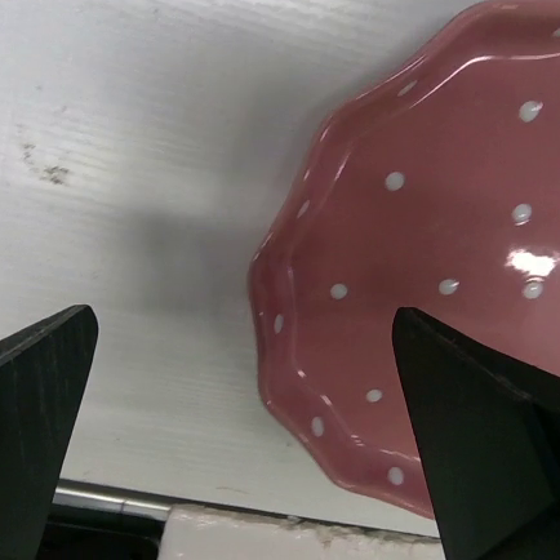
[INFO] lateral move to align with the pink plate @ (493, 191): right by 82 mm
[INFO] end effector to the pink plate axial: 42 mm
